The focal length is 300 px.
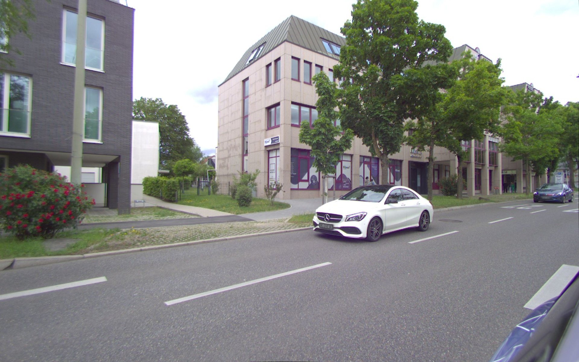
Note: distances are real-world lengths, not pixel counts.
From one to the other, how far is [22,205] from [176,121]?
52.1m

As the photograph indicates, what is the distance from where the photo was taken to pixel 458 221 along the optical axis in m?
11.2

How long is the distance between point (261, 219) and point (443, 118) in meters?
15.4

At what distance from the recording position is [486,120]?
2092 cm

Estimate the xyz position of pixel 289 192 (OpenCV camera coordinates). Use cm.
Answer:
(30, 107, 2144)

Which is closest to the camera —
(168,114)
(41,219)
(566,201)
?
(41,219)

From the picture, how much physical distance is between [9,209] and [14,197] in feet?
1.17

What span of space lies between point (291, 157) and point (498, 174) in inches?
1150

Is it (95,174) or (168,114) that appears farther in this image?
(168,114)

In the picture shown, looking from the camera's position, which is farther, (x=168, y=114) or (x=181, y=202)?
(x=168, y=114)

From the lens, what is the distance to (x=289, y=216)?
1274 centimetres

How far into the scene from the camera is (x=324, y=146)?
1269 centimetres

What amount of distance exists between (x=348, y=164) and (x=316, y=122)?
1387cm

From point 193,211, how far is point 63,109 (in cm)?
746

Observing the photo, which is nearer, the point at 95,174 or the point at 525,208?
the point at 525,208

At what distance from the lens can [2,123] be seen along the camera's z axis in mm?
12887

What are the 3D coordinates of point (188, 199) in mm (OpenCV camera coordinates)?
(-7569, 1630, 23455)

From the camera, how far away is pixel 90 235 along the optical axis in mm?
7333

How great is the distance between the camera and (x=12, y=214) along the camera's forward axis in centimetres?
609

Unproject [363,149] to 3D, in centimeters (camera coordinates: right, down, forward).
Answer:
(688, -239, 2646)

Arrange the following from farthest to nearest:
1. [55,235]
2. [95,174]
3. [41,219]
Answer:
[95,174], [55,235], [41,219]

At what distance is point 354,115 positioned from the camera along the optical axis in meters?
17.3

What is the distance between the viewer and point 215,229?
9321 millimetres
